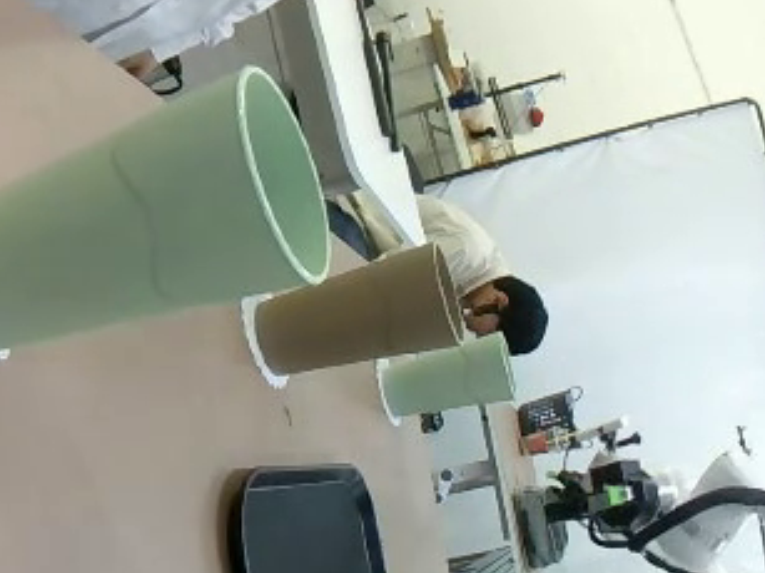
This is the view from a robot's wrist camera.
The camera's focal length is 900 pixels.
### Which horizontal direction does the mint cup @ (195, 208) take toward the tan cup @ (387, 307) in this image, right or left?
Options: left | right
right

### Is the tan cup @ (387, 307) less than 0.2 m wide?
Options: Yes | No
Yes

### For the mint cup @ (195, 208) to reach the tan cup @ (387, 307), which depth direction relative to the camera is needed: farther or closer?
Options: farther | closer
farther

